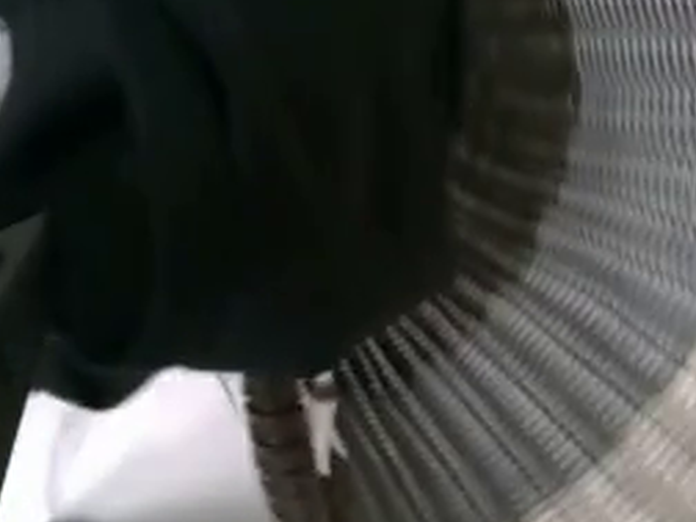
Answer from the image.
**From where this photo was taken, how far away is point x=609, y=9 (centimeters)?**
52.5 cm, roughly.

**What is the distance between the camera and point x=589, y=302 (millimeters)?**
Somewhere near 578 mm.

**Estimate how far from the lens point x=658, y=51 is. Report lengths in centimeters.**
It's roughly 50.7 cm from the lens.

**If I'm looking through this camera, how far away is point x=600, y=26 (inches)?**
Approximately 21.2 in.

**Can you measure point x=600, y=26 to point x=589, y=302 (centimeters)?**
Just about 17.0 cm.

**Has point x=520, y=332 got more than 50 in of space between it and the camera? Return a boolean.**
false

